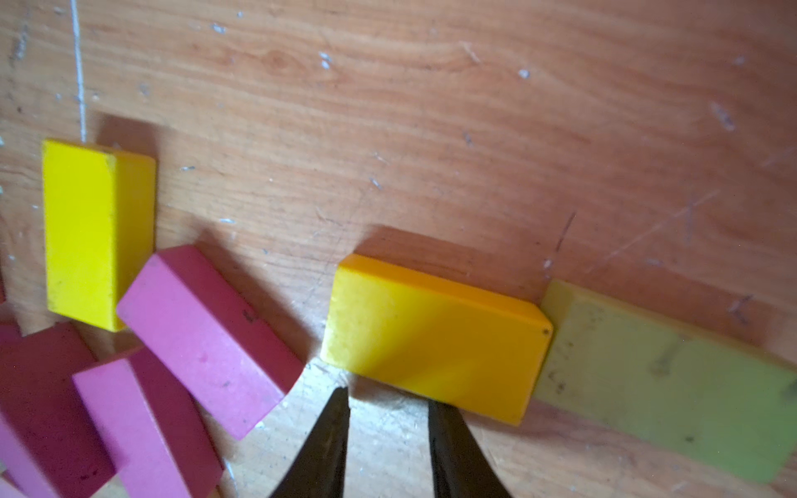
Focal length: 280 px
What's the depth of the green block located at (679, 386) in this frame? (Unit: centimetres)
7
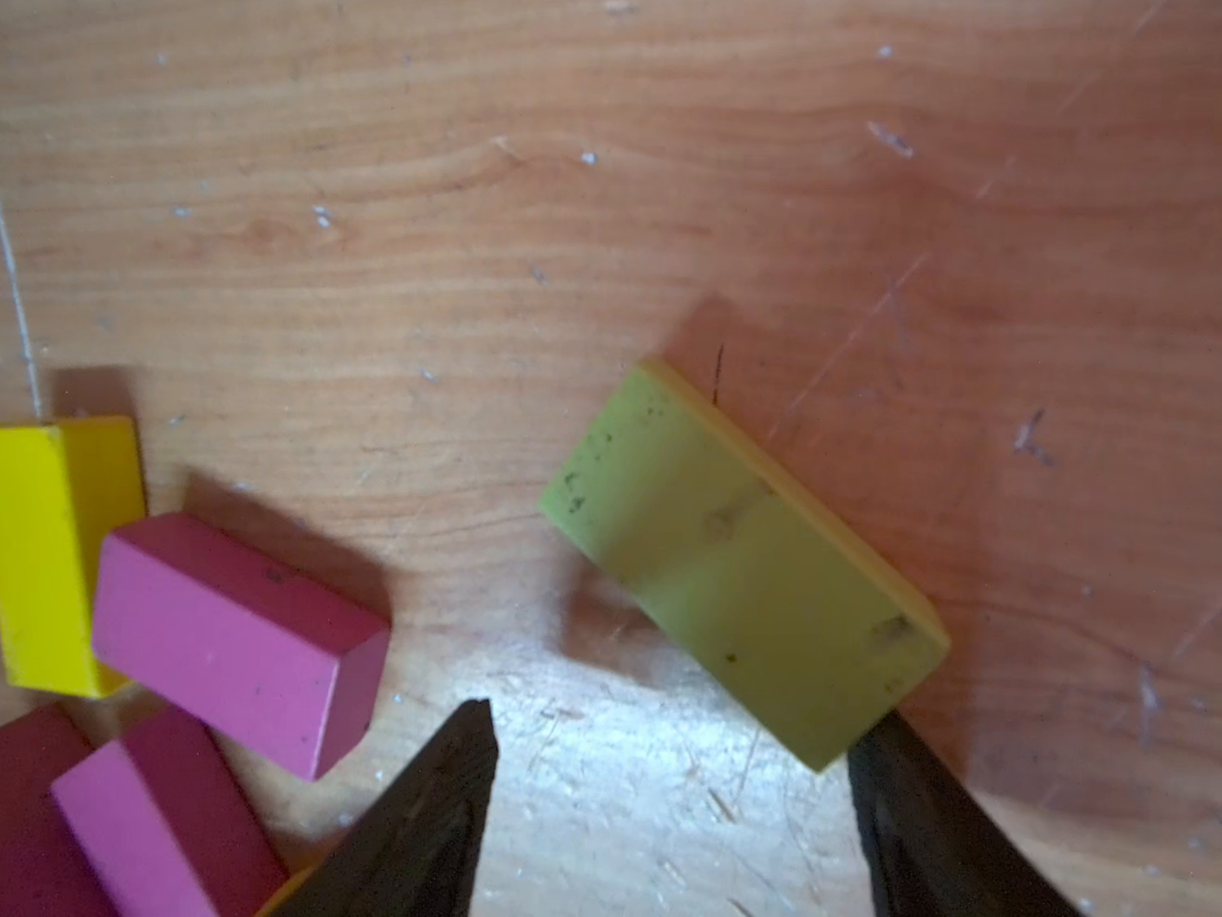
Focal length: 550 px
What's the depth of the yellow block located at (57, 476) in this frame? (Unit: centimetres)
12
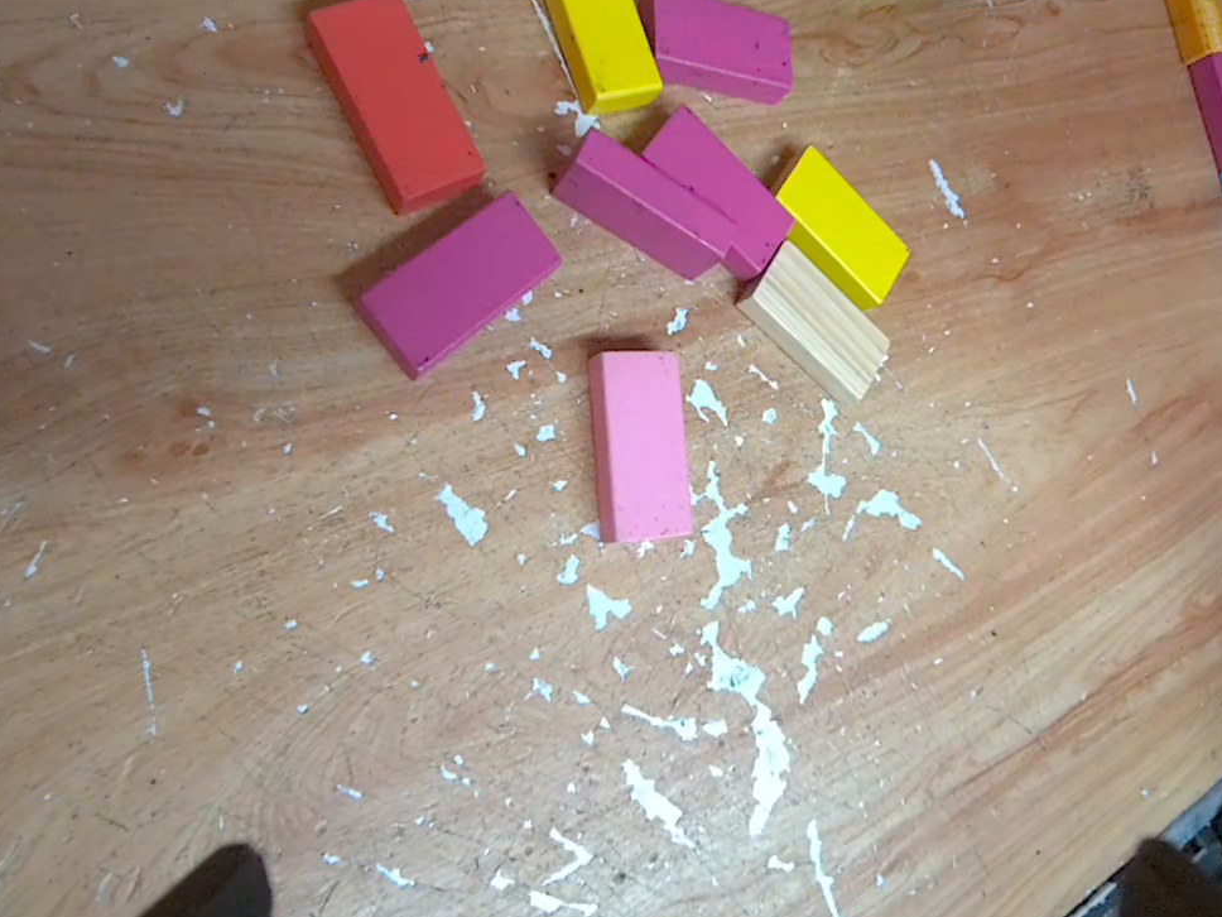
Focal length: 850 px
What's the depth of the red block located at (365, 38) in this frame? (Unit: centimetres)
26
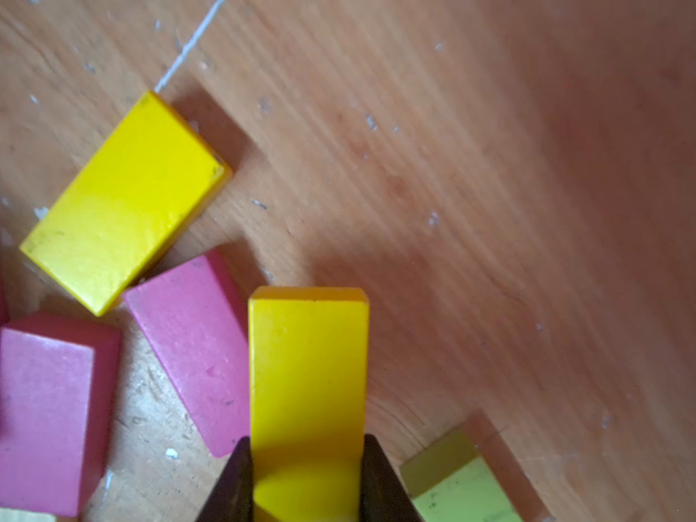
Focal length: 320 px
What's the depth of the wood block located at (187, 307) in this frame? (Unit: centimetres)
10
